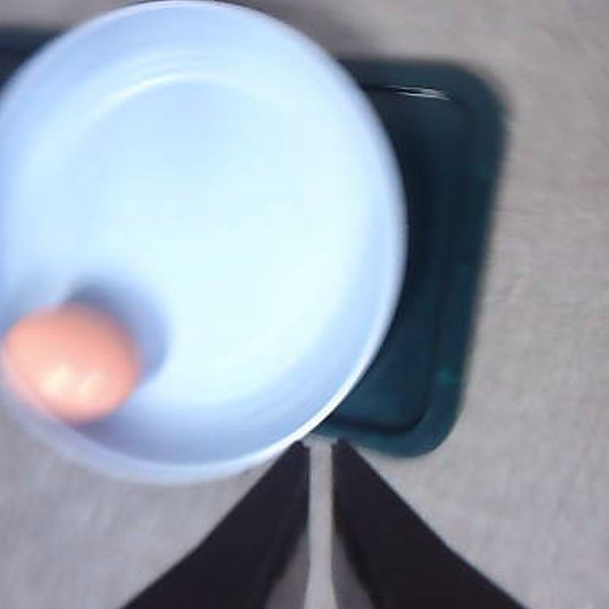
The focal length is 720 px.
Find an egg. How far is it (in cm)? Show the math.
Position in the image: (69, 358)
Opposite edges: (26, 316), (117, 407)
Apparent size = √((117 − 26)² + (407 − 316)²) = 129 px
Physical size ≈ 5.3 cm
Depth = focal length × physical size ÷ apparent size = 720 × 5.3 ÷ 129 = 29.6 cm
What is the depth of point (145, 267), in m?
0.325
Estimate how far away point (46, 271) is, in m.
0.335
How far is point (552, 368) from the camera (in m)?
0.289
